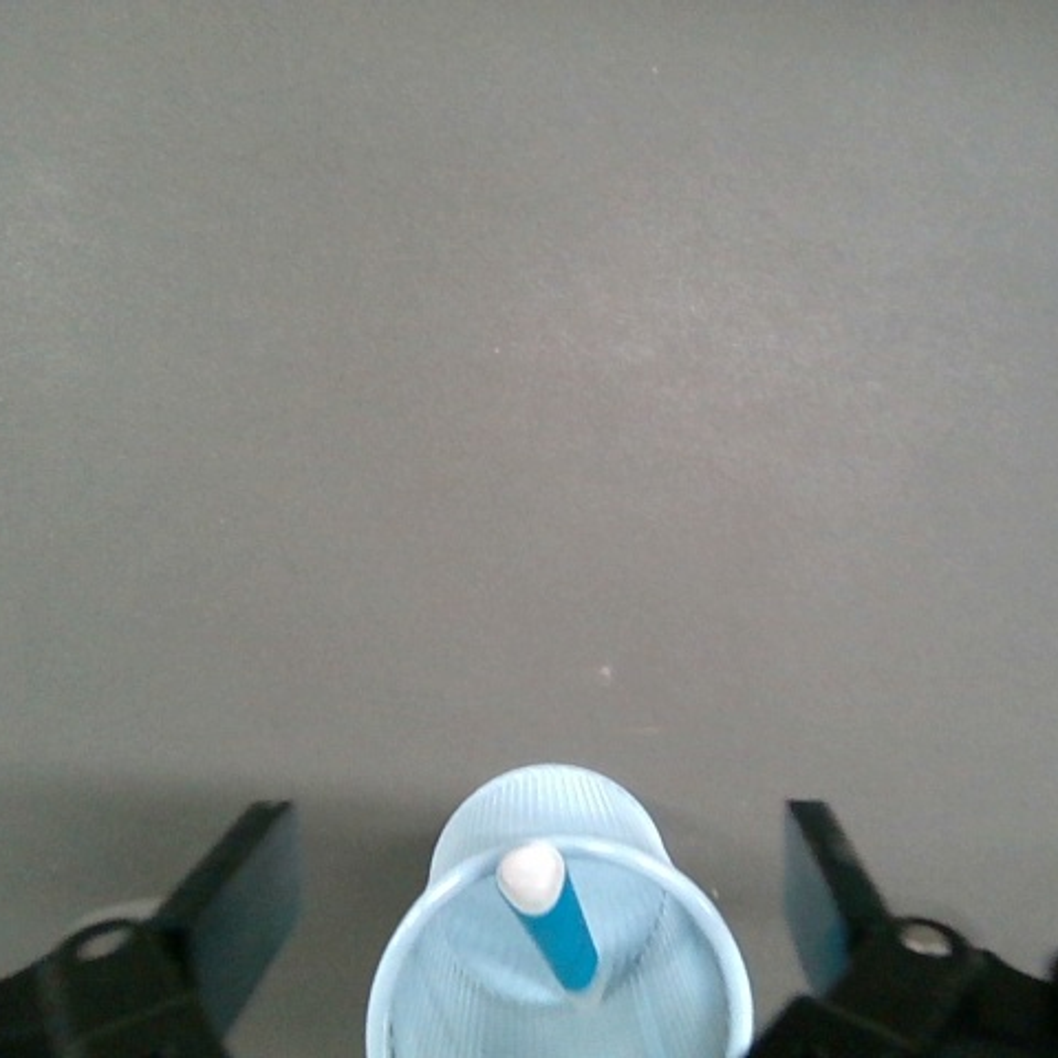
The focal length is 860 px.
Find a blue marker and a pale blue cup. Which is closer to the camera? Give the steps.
Blue marker: pixel (536, 887), depth ≈ 17.0 cm
Pale blue cup: pixel (463, 990), depth ≈ 24.7 cm
Depths: 17.0 < 24.7
Answer: blue marker
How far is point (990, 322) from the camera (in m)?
0.307
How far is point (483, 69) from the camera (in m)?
0.296
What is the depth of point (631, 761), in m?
0.293
